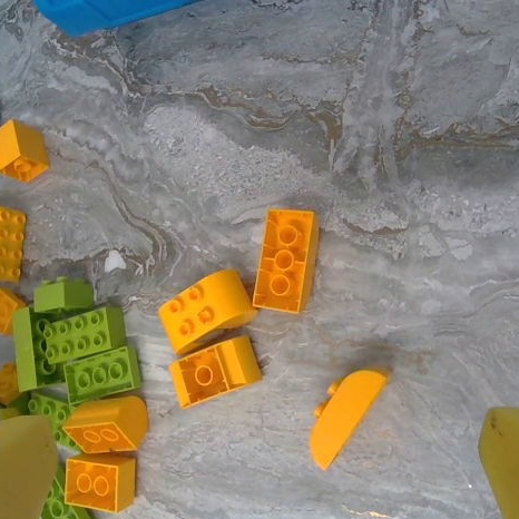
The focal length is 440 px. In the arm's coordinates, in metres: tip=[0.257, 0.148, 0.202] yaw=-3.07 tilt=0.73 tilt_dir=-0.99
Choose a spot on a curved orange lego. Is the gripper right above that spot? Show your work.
Curved orange lego: at (340, 414)
Where the gripper would land: (383, 378)
Gap right in the picture ≈ -0.024 m
Gap up in the picture ≈ -0.019 m
Picture right, in the arm's axes = (cos(yaw), sin(yaw)) = (cos(-3.07), sin(-3.07)) = (-0.997, -0.072)
Picture up, in the arm's axes = (-sin(yaw), cos(yaw)) = (0.072, -0.997)
Move = gap right × picture right + gap up × picture up = -0.024 × (-0.997, -0.072) + (-0.019) × (0.072, -0.997) = (0.023, 0.021) m
Goal = tip + move = (0.257, 0.148) + (0.023, 0.021) = (0.280, 0.169) m
Distance to move = √(0.023² + 0.021²) = 0.031 m
Lined up (within 0.02 m)? 0.031 ≥ 0.02, so no
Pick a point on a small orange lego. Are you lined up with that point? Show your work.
Small orange lego: at (2, 305)
Where the gripper would land: (383, 378)
Gap right in the picture ≈ -0.323 m
Gap up in the picture ≈ 0.058 m
Picture right, in the arm's axes = (cos(yaw), sin(yaw)) = (cos(-3.07), sin(-3.07)) = (-0.997, -0.072)
Picture up, in the arm's axes = (-sin(yaw), cos(yaw)) = (0.072, -0.997)
Move = gap right × picture right + gap up × picture up = -0.323 × (-0.997, -0.072) + 0.058 × (0.072, -0.997) = (0.326, -0.035) m
Goal = tip + move = (0.257, 0.148) + (0.326, -0.035) = (0.583, 0.113) m
Distance to move = √(0.326² + (-0.035)²) = 0.328 m
Lined up (within 0.02 m)? 0.328 ≥ 0.02, so no
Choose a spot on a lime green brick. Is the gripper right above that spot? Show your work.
Lime green brick: at (107, 373)
Where the gripper would land: (383, 378)
Gap right in the picture ≈ -0.208 m
Gap up in the picture ≈ 0.001 m
Picture right, in the arm's axes = (cos(yaw), sin(yaw)) = (cos(-3.07), sin(-3.07)) = (-0.997, -0.072)
Picture up, in the arm's axes = (-sin(yaw), cos(yaw)) = (0.072, -0.997)
Move = gap right × picture right + gap up × picture up = -0.208 × (-0.997, -0.072) + 0.001 × (0.072, -0.997) = (0.207, 0.014) m
Goal = tip + move = (0.257, 0.148) + (0.207, 0.014) = (0.464, 0.162) m
Distance to move = √(0.207² + 0.014²) = 0.207 m
Lined up (within 0.02 m)? 0.207 ≥ 0.02, so no
